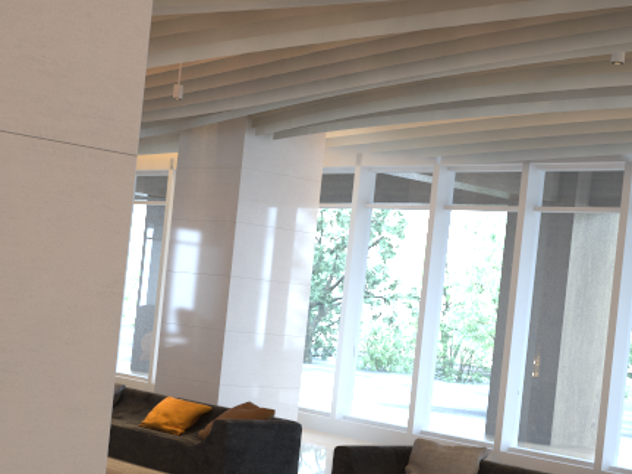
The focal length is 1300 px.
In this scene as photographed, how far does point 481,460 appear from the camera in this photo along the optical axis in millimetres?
9907

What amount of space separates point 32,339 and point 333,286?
15205 millimetres

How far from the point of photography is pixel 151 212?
815 inches

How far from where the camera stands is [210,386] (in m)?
14.9

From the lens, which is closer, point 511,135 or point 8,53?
point 8,53

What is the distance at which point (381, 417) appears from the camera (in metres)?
16.5

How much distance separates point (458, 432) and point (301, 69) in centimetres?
578

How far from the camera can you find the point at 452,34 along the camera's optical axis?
961 cm

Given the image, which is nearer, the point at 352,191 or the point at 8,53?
the point at 8,53

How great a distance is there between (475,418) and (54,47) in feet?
44.5

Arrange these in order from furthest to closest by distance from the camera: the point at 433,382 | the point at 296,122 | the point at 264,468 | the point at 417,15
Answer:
1. the point at 433,382
2. the point at 296,122
3. the point at 264,468
4. the point at 417,15

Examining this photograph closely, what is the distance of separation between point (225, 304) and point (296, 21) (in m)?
5.95

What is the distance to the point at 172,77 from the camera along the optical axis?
13.4 metres

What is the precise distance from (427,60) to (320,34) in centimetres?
113

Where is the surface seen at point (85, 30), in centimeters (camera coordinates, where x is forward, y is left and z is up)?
(232, 41, 36)

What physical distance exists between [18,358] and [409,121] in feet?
35.1

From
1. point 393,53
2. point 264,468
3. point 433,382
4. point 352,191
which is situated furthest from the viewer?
point 352,191

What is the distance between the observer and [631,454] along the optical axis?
13.8m

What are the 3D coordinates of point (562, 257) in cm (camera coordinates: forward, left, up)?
(1475, -278, -24)

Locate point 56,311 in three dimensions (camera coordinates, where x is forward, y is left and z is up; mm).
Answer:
(2291, 460, -133)

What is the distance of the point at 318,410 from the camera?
56.9 feet

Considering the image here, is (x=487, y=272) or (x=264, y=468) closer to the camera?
(x=264, y=468)

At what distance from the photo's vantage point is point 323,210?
17762mm
